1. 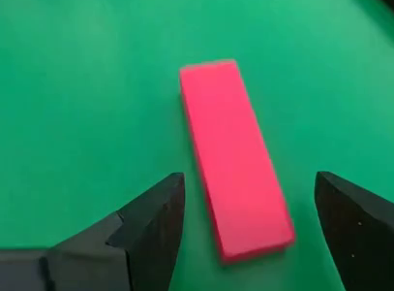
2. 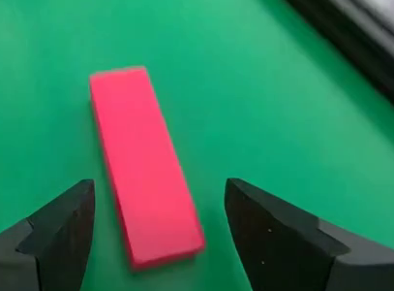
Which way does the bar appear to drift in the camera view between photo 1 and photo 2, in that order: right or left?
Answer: left
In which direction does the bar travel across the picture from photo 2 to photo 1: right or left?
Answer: right
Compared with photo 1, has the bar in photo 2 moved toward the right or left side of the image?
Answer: left
